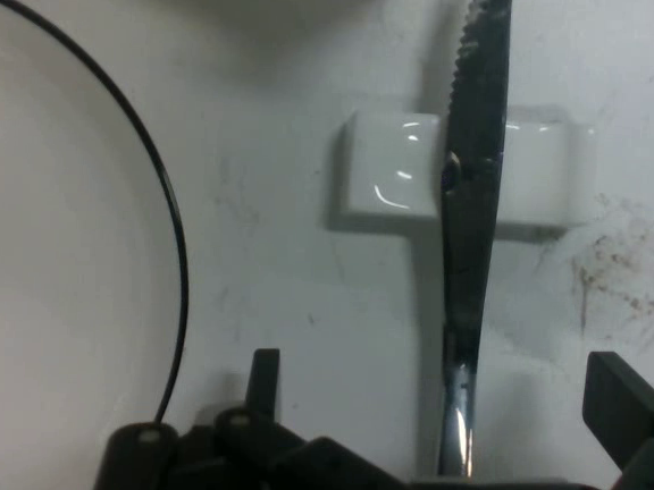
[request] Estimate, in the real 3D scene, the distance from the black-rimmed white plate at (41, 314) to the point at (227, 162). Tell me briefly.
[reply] Looks like 7.3 cm.
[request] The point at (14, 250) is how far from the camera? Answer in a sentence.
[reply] I'd say 20.7 cm.
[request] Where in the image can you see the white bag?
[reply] There isn't a white bag in this view.
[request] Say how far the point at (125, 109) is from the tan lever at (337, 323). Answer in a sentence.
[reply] I don't see any tan lever in this image.
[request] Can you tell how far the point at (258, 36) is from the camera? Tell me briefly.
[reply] Estimated at 21.1 cm.
